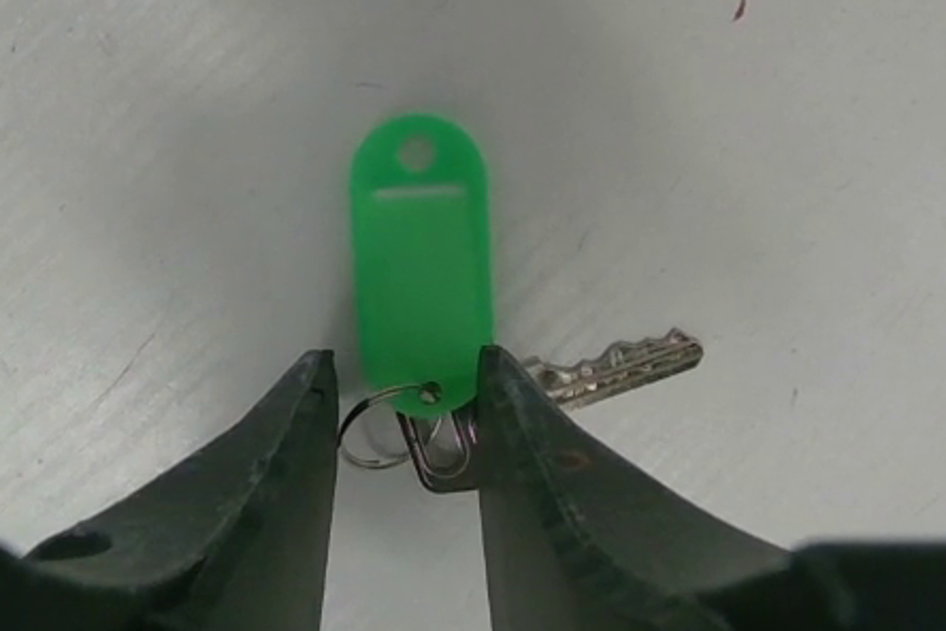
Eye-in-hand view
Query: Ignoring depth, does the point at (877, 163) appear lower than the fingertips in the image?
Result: no
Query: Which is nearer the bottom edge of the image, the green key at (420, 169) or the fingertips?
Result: the fingertips
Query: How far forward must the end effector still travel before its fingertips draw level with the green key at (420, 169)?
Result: 21 mm
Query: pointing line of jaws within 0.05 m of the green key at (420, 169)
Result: yes
